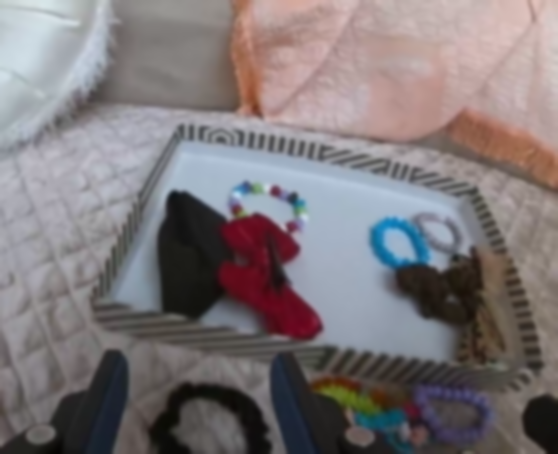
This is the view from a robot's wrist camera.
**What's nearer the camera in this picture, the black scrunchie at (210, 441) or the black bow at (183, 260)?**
the black scrunchie

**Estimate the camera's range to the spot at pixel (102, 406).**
7.8 centimetres

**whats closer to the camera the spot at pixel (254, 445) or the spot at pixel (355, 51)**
the spot at pixel (254, 445)

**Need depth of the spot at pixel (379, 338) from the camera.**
27.1 centimetres

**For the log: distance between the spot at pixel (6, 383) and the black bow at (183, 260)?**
14.2 centimetres

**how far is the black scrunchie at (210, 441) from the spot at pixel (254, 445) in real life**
2.6 centimetres

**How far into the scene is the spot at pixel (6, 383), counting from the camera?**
18.6 centimetres

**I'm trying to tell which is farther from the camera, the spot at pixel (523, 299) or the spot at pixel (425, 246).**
the spot at pixel (425, 246)

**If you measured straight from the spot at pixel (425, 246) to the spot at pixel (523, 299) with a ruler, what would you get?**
10.6 centimetres

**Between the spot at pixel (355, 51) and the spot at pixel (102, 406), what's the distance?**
48.9 centimetres

